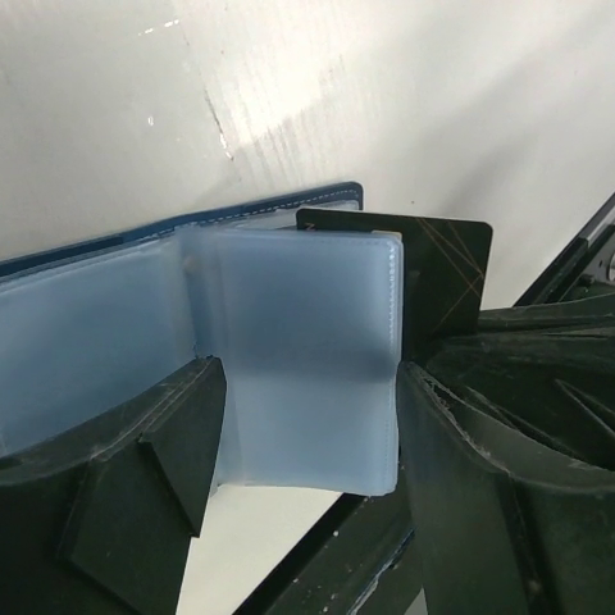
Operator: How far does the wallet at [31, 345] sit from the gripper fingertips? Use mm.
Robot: Distance is 72 mm.
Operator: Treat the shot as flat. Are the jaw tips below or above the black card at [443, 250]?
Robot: In the shot, the jaw tips are below the black card at [443, 250].
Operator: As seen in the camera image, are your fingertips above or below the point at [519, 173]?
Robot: In the camera image, the fingertips are below the point at [519, 173].
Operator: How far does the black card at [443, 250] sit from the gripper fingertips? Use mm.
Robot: Distance is 52 mm.
